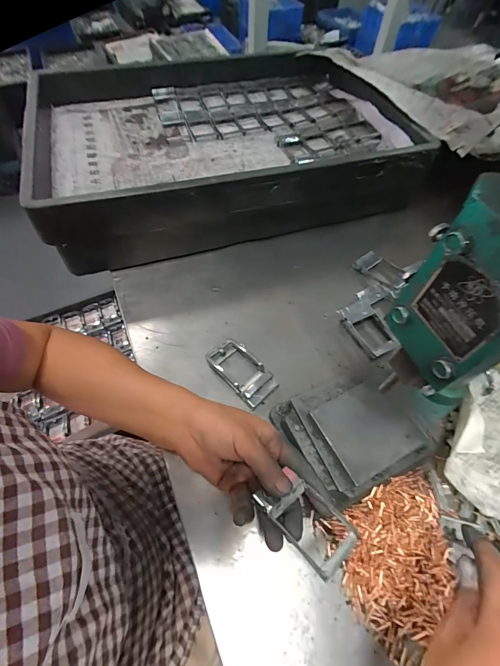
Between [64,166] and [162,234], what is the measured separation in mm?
185

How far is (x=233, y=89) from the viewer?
55.8 cm

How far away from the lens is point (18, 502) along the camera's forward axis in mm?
208

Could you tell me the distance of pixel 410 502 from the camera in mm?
295

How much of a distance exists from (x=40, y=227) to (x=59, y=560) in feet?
1.037

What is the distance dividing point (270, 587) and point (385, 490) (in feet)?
0.426

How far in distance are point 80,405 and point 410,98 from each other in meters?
0.581

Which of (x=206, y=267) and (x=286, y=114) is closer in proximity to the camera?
(x=206, y=267)

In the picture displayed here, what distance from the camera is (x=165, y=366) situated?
0.363 meters

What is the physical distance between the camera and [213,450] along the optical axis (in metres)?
0.261

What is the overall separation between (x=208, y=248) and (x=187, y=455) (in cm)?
28.1

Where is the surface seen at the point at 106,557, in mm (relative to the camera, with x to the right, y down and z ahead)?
(-128, 200, 286)

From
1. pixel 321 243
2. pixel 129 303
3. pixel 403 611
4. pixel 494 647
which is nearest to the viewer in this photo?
pixel 494 647

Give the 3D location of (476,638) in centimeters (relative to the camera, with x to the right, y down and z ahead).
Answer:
(11.9, 16.1, 16.8)

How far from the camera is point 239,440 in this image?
255 mm

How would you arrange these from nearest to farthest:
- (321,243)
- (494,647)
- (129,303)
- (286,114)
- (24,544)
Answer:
(494,647), (24,544), (129,303), (321,243), (286,114)

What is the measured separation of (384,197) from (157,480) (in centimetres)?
54.2

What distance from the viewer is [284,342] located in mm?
386

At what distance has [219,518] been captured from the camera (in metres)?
0.289

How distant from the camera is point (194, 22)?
182.7 centimetres

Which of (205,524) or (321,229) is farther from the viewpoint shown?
(321,229)

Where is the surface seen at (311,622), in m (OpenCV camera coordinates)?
(0.049, 0.229, 0.252)

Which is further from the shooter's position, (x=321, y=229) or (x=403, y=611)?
(x=321, y=229)
